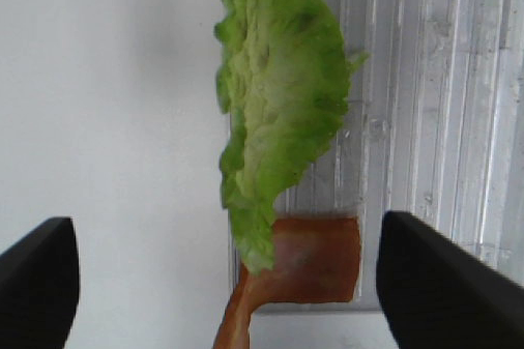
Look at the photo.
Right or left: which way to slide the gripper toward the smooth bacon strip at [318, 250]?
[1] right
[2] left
1
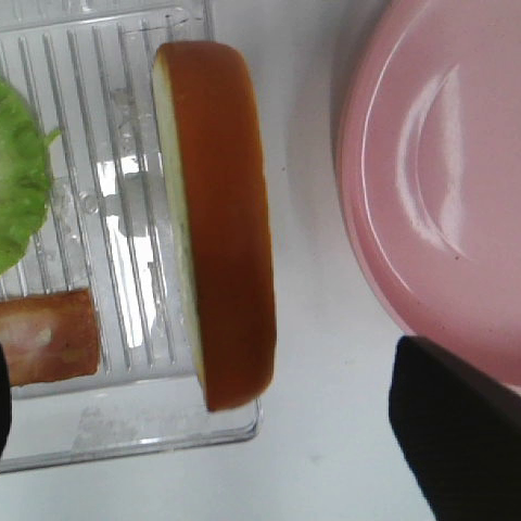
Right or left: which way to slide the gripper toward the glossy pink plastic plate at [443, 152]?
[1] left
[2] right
2
